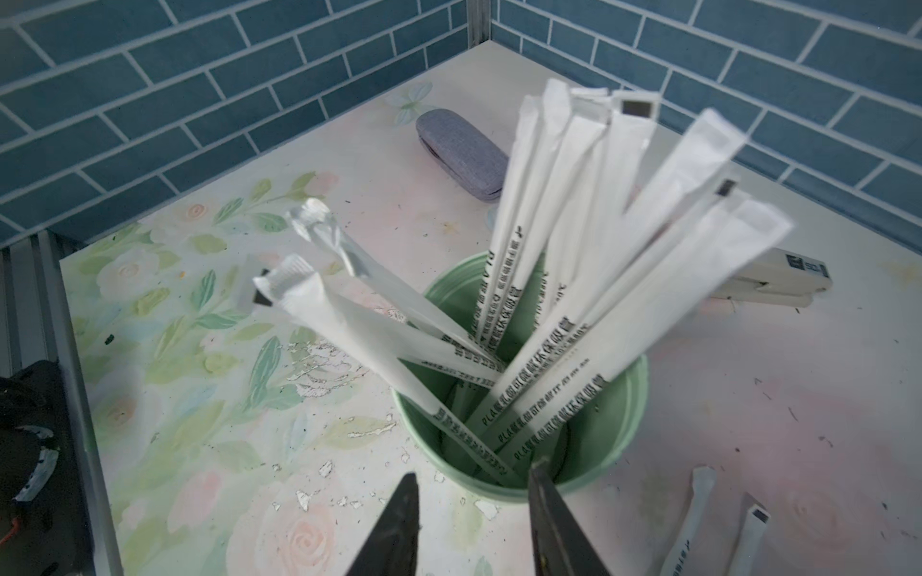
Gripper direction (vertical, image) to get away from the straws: down.
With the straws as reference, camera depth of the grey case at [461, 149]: farther.
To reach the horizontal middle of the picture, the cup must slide left.
